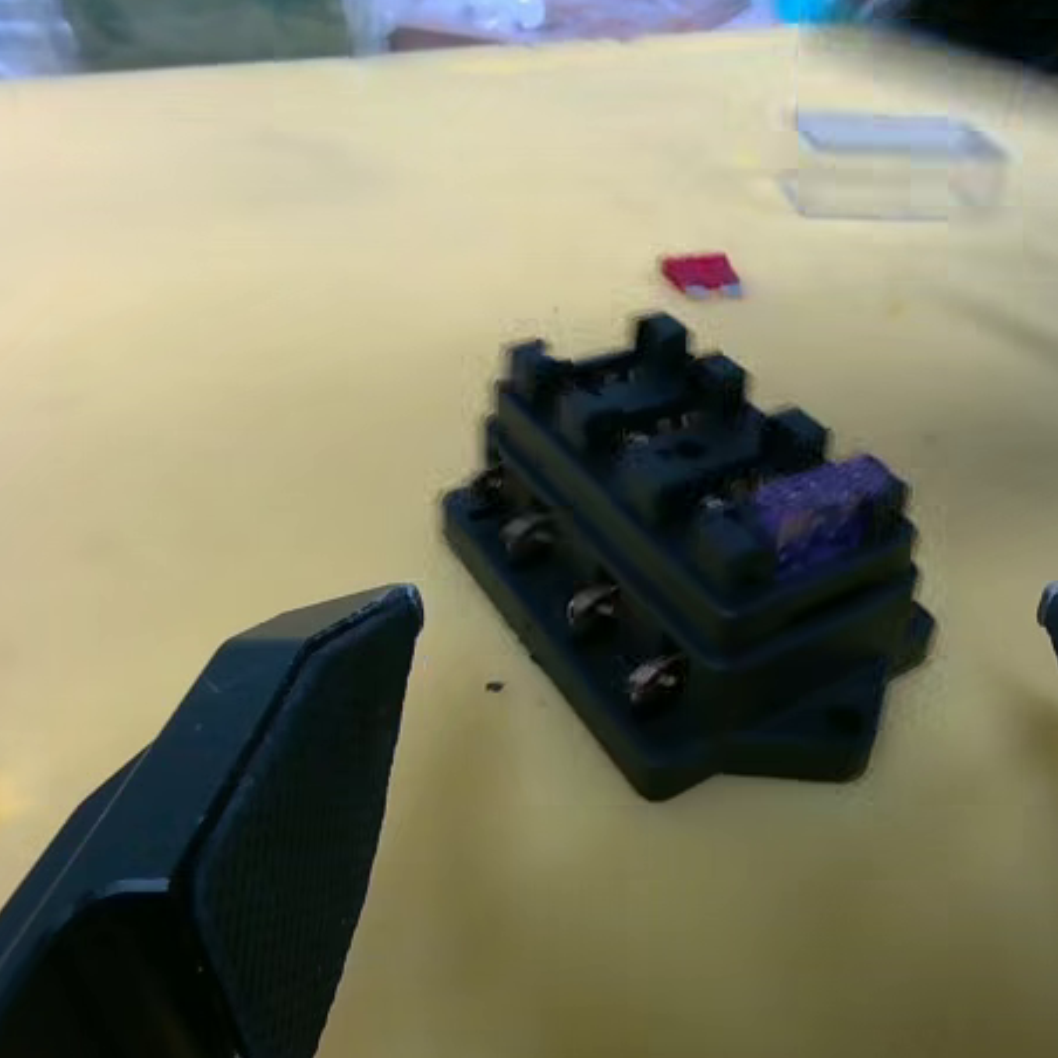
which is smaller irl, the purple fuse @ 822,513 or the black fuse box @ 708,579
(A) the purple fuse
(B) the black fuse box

A

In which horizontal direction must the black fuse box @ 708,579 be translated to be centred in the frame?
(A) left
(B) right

A

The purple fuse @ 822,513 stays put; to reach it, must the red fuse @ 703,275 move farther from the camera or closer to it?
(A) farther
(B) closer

B

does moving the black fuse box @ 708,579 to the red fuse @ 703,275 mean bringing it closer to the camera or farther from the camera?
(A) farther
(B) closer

A

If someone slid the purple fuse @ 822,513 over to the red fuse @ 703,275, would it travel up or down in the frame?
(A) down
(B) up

B

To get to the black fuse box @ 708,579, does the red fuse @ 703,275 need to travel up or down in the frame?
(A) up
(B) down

B

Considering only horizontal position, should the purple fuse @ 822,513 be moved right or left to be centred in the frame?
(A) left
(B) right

A

